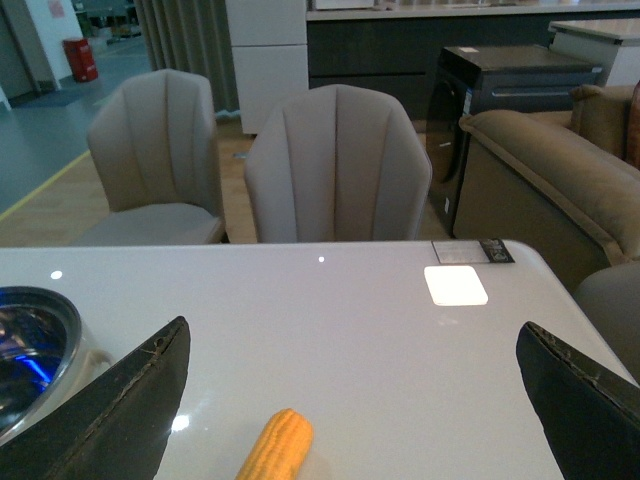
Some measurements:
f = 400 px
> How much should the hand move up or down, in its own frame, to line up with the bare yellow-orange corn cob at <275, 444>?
28.0 cm down
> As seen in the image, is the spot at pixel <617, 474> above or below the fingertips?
below
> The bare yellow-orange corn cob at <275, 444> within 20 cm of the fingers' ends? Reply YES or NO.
NO
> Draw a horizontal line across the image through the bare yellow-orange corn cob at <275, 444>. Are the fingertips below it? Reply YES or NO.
NO
